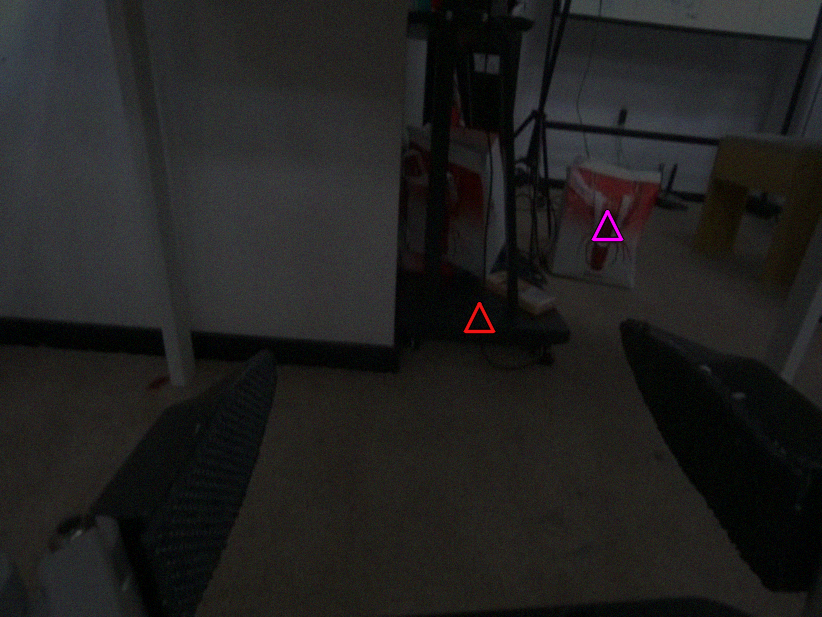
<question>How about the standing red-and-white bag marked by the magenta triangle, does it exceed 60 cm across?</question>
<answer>No.</answer>
